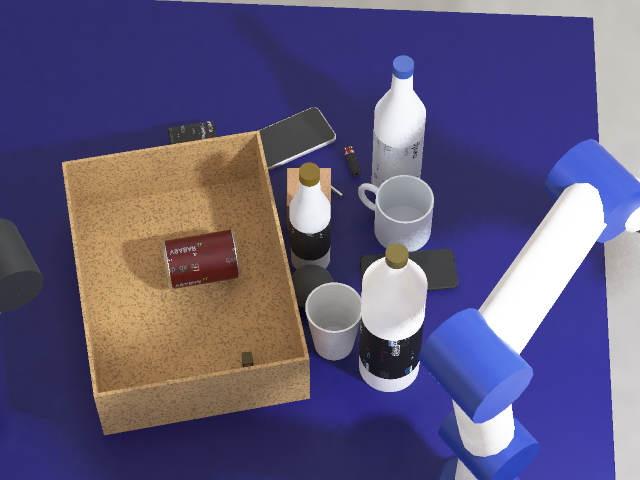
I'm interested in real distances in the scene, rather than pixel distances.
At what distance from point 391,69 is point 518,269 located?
81.5 cm

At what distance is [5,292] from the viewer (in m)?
2.048

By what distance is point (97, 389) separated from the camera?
2218 millimetres

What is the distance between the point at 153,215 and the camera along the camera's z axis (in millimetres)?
2491

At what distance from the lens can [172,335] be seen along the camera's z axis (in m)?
2.377

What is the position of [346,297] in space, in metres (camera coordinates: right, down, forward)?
(0.038, 0.083, 2.321)

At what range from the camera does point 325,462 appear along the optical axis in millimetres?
2271

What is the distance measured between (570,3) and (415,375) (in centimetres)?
160.1

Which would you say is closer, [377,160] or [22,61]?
[377,160]

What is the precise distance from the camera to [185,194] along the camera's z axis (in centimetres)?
251.2

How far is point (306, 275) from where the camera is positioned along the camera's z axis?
2359 mm

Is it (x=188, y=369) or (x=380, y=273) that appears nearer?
(x=380, y=273)

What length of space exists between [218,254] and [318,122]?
0.331 metres

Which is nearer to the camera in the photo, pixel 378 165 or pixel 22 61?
pixel 378 165

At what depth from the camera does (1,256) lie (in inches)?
80.20

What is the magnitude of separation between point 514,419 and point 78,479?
62.9 cm

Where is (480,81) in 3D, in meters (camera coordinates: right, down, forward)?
(0.263, -0.260, 2.634)
